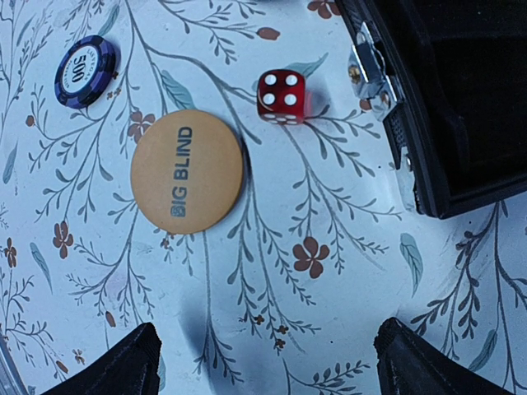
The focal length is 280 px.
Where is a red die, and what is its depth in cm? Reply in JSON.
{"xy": [281, 94], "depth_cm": 8.6}
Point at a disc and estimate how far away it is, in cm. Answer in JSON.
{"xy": [86, 69], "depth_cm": 11.0}
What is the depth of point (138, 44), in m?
0.113
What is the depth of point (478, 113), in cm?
8.2
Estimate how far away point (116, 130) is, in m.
0.113
